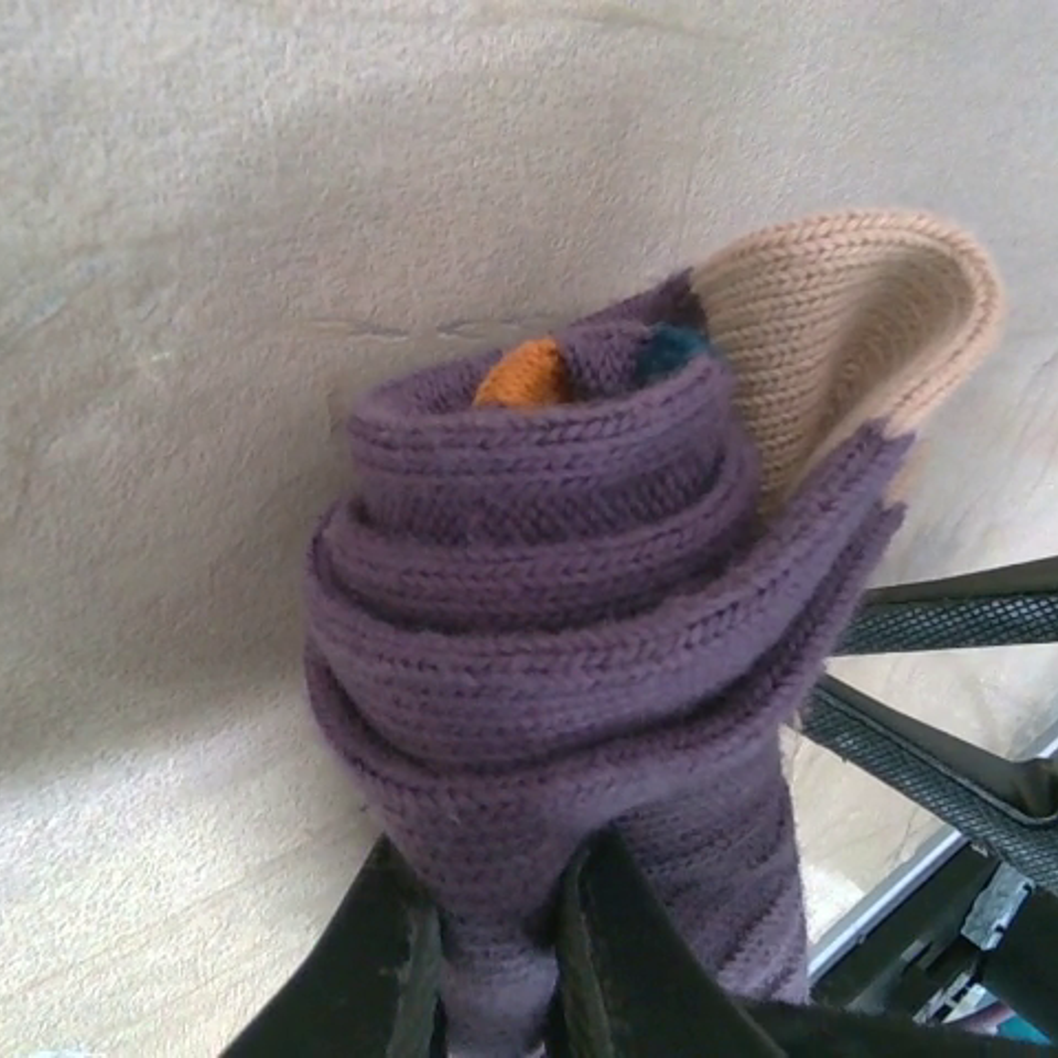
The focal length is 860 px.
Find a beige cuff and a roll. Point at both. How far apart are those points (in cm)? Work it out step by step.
Beige cuff: pixel (865, 331), depth ~ 8.2 cm
Roll: pixel (545, 598), depth ~ 6.7 cm
Offset in the image plane ~ 4.0 cm
Depth offset = 8.2 - 6.7 = 1.5 cm
Total distance = sqrt(offset in the image plane**2 + depth offset**2) = sqrt(4.0**2 + 1.5**2) = 4.3 cm
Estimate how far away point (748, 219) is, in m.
0.116
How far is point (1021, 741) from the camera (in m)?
0.279
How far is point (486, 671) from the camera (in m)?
0.062
